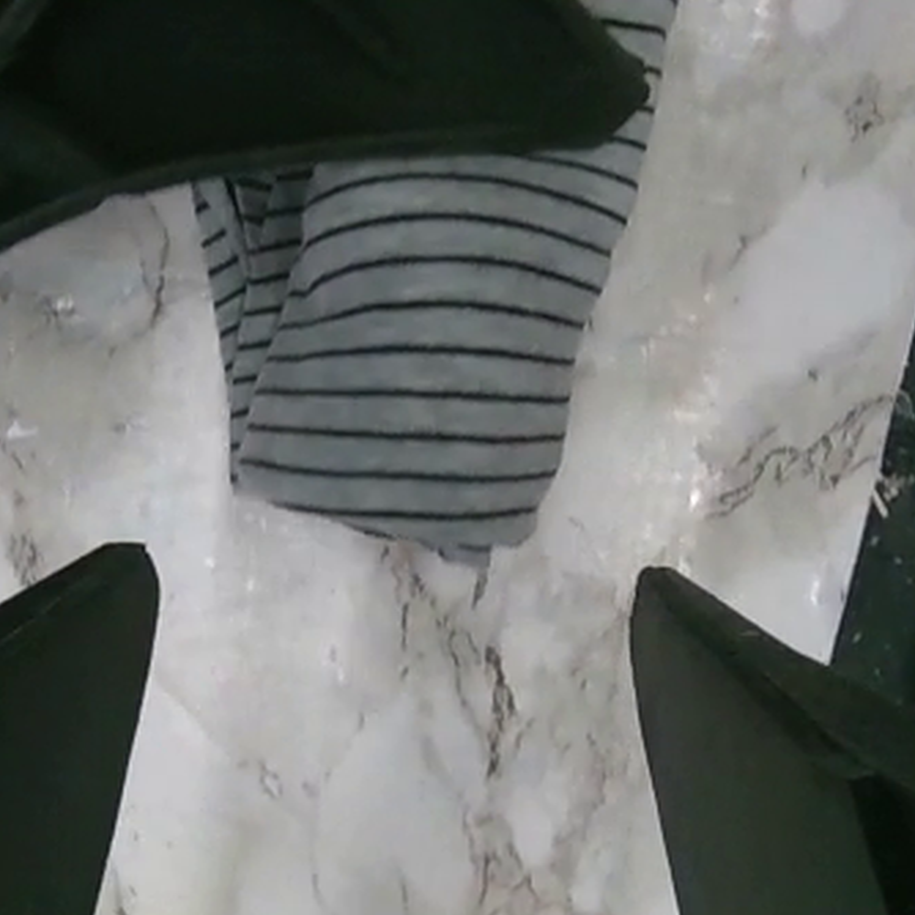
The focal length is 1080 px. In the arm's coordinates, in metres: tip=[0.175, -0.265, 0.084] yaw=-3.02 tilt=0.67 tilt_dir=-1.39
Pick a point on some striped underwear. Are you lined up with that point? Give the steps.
Striped underwear: pixel (404, 302)
Spot straight below the gripper: (402, 480)
Gap right in the image ~ 0.004 m
Gap up in the image ~ 0.039 m
Image right, in the arm's axes = (cos(yaw), sin(yaw)) = (cos(-3.02), sin(-3.02)) = (-0.993, -0.121)
Image up, in the arm's axes = (-sin(yaw), cos(yaw)) = (0.121, -0.993)
Move = gap right * image right + gap up * image up = 0.004 * (-0.993, -0.121) + 0.039 * (0.121, -0.993) = (0.001, -0.039) m
New position = tip + move = (0.175, -0.265) + (0.001, -0.039) = (0.176, -0.304) m
Length of the move = sqrt(0.001**2 + (-0.039)**2) = 0.039 m
Lined up (within 0.02 m)? 0.039 >= 0.02, so no
